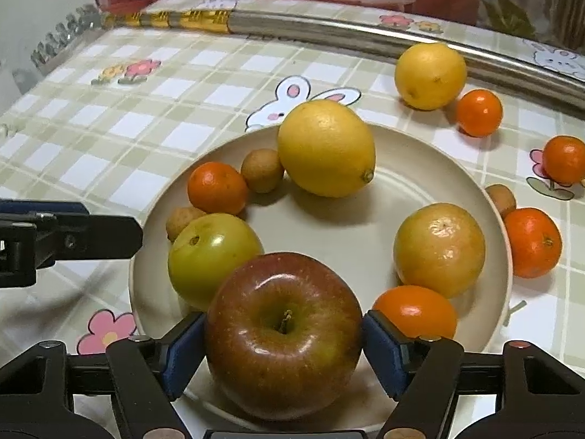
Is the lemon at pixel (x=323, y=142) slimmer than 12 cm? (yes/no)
Yes.
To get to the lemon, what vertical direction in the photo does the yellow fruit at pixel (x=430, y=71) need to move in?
down
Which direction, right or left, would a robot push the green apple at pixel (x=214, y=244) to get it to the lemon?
right
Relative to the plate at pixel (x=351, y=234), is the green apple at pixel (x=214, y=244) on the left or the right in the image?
left
